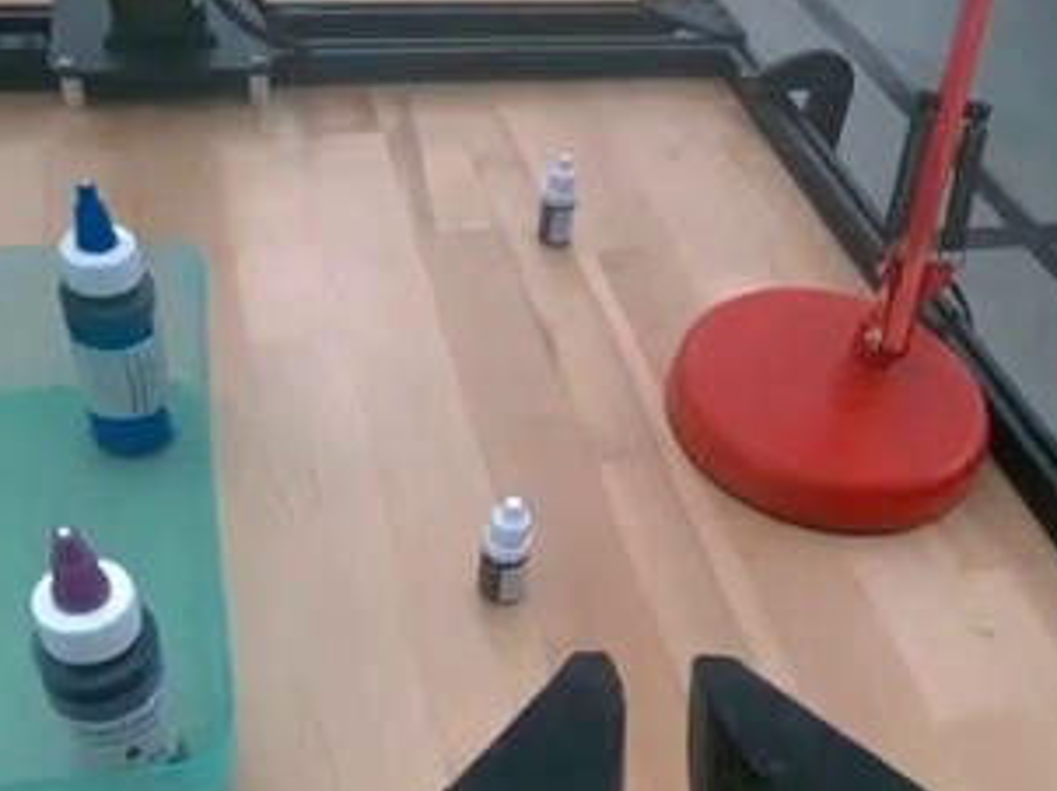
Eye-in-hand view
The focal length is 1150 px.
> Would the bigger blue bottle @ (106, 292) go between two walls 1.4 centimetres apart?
no
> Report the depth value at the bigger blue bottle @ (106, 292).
Depth: 42.0 centimetres.
